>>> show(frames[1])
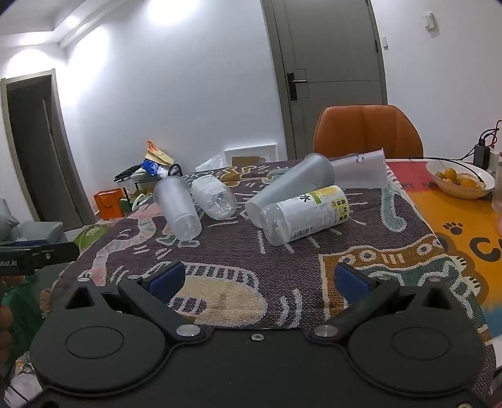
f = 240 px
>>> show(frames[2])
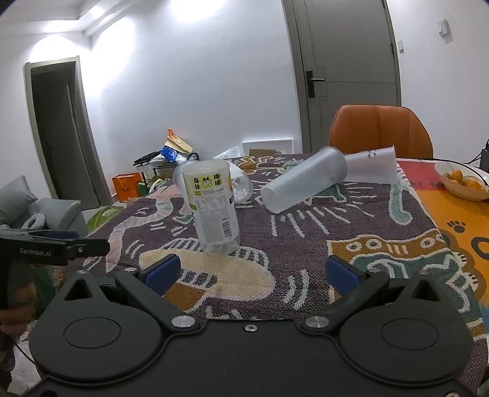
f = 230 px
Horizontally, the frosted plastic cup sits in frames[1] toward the left.
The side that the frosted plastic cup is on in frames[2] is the right.
